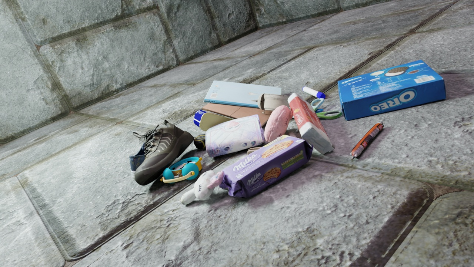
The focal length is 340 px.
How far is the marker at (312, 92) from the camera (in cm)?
113.7
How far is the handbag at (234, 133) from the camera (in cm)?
95.2
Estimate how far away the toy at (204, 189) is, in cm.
74.6
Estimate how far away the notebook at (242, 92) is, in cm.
117.8
